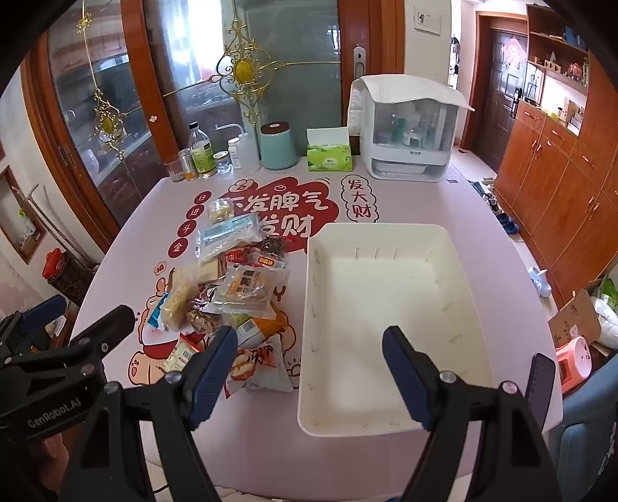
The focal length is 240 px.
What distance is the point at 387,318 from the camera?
36.6 centimetres

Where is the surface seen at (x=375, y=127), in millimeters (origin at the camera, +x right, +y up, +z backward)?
(163, 341, -496)

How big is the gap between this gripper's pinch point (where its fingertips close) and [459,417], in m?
0.090

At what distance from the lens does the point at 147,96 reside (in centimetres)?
49.9

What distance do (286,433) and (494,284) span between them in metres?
0.474

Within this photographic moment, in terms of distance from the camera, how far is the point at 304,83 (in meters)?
0.566

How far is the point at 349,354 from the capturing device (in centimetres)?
33.5

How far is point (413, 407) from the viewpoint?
0.074m

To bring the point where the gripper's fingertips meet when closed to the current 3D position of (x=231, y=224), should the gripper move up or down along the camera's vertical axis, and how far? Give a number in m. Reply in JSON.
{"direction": "up", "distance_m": 0.126}

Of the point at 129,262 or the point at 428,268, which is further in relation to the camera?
the point at 129,262

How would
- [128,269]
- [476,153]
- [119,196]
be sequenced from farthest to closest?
[476,153] → [119,196] → [128,269]

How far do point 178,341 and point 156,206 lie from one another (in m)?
0.525

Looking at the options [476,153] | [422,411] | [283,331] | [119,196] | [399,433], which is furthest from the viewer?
[476,153]

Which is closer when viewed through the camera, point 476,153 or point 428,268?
point 428,268

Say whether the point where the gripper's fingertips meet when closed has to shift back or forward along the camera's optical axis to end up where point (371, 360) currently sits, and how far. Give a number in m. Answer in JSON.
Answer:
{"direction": "forward", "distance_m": 0.197}

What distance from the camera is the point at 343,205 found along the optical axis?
0.553m

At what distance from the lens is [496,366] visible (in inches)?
11.17

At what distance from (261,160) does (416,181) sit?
488 mm

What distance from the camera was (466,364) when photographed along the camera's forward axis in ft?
0.883

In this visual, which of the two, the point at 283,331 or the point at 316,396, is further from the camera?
the point at 283,331

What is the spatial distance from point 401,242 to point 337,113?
520mm

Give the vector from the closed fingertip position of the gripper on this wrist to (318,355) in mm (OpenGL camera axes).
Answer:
(11, -98, -207)

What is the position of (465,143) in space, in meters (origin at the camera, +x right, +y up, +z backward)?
(2.138, 1.678, -2.396)

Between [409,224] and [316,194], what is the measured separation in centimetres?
28.7

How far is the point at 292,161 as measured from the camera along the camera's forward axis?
68.2cm

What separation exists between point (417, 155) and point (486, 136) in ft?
9.310

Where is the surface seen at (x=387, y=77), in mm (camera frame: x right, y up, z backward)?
(186, 453, -409)
